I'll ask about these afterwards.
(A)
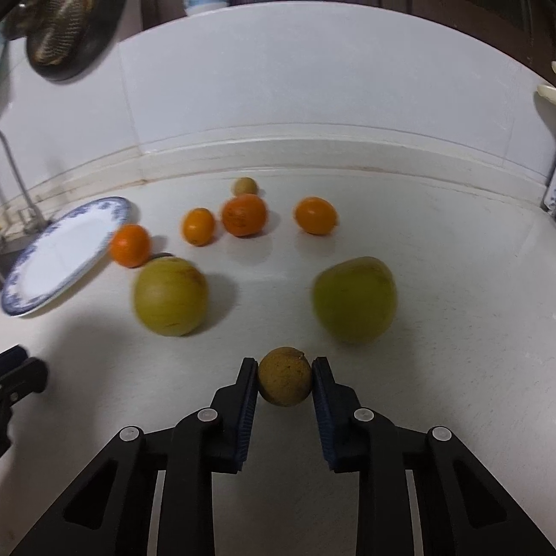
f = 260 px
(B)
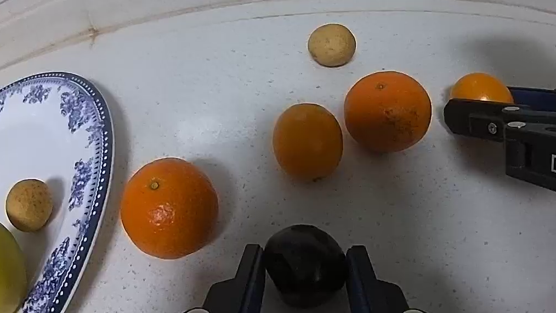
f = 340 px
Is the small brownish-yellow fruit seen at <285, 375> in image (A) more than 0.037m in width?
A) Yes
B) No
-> B
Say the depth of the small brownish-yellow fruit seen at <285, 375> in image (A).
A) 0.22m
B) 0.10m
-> B
